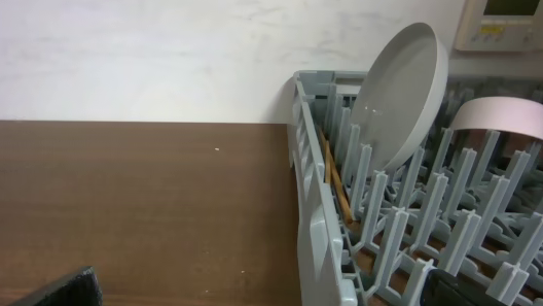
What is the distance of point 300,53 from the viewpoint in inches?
22.27

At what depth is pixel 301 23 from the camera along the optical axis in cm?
54.3

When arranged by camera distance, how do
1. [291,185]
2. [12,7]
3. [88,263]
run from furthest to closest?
[12,7], [291,185], [88,263]

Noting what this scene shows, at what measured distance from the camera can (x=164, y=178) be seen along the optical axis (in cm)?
45.0

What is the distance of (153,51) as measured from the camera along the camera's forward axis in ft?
1.821

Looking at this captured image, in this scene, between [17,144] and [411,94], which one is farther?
[17,144]

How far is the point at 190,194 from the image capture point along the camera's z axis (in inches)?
16.58

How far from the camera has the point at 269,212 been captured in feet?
1.298

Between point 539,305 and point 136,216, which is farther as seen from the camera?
point 136,216

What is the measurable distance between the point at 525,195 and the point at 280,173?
0.301m

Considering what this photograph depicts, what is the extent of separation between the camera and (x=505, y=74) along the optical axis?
0.594 m

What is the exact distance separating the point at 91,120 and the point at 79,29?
16.3cm

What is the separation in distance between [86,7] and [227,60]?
0.236 metres

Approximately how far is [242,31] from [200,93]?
13.0cm

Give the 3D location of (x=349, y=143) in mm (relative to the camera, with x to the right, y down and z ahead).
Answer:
(92, -11, 403)

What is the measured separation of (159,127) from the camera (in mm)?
598

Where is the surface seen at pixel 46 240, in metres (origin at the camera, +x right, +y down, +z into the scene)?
(-0.237, 0.092, 0.337)

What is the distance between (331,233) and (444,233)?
0.200 metres

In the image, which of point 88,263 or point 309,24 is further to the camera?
point 309,24

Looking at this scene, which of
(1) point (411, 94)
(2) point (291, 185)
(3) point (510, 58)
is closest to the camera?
(1) point (411, 94)

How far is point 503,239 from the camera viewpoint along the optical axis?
34.5cm

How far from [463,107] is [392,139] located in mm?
162

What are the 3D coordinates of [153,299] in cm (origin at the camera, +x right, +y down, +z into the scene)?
(-10.3, 12.7, 28.2)
